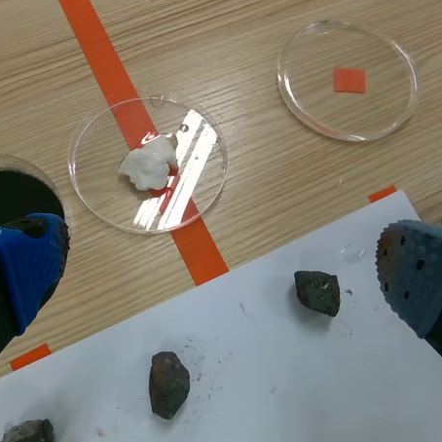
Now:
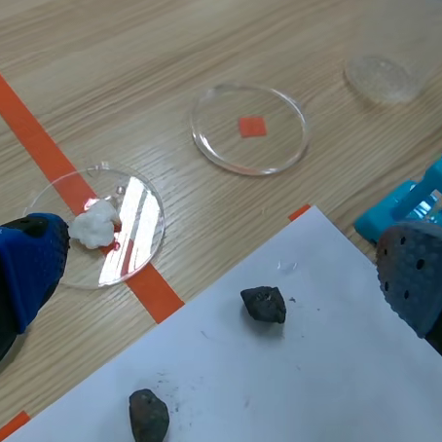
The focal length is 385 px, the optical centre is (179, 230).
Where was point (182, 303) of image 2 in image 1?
[226, 269]
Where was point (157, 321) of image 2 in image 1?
[196, 283]
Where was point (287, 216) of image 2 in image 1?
[367, 196]
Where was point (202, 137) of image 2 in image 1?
[287, 83]
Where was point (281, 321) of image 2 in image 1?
[333, 315]
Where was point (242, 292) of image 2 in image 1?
[296, 273]
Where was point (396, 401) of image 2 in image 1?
[439, 428]
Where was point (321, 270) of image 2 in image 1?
hidden
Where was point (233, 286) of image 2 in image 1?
[285, 263]
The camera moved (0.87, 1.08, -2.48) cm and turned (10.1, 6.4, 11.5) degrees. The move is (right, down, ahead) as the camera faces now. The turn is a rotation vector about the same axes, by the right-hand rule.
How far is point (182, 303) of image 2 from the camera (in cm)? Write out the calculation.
Match in image 1: (226, 269)
Lens distortion: small
Without the rotation = (226, 269) rotated by (-10.1, -6.4, -11.5) degrees = (198, 332)
Disparity in y = 332 - 303 = 29 px
Pixels from centre = 332 - 230 = 102 px
Depth = (focal length · move down - pixels from centre · move ahead) / disparity = (385 · 1.08 - 102 · (-2.48)) / 29 = (415.8 - (-252.96)) / 29 = 668.76 / 29 = 23.1 cm
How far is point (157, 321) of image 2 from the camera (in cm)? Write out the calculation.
Match in image 1: (196, 283)
Lens distortion: small
Without the rotation = (196, 283) rotated by (-10.1, -6.4, -11.5) degrees = (171, 354)
Disparity in y = 354 - 321 = 33 px
Pixels from centre = 354 - 230 = 124 px
Depth = (focal length · move down - pixels from centre · move ahead) / disparity = (385 · 1.08 - 124 · (-2.48)) / 33 = (415.8 - (-307.52)) / 33 = 723.32 / 33 = 21.9 cm
